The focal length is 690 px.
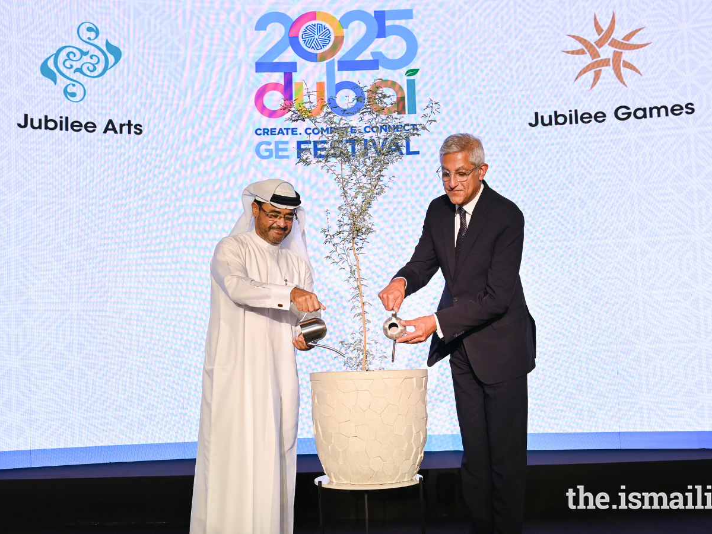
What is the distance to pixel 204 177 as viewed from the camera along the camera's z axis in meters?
4.28

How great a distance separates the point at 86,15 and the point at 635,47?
345 centimetres

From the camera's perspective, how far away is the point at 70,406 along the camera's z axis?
13.3ft

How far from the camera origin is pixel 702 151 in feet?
13.6

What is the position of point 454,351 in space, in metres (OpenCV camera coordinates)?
(0.37, 0.32, 2.56)

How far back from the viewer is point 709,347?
405 cm

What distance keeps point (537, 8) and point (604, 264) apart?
66.3 inches

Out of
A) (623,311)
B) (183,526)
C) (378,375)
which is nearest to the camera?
(378,375)

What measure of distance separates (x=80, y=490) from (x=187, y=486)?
0.55 meters

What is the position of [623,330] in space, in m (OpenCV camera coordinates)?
(1.62, 0.39, 4.12)

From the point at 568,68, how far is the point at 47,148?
324 centimetres

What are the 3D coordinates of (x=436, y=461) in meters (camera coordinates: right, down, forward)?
(0.45, 1.08, 3.80)

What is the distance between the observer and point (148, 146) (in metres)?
4.27

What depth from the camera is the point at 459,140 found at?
2.43 m

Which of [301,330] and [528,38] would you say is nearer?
[301,330]

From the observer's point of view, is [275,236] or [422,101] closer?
[275,236]

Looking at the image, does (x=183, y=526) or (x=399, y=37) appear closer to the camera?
(x=183, y=526)

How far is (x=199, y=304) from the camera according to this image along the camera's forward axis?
13.8 ft

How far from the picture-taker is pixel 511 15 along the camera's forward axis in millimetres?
4359

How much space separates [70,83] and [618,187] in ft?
11.3

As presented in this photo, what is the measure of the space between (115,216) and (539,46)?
2844 mm

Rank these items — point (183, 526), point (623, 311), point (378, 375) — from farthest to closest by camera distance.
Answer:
point (623, 311) > point (183, 526) > point (378, 375)

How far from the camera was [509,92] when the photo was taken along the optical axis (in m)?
4.32
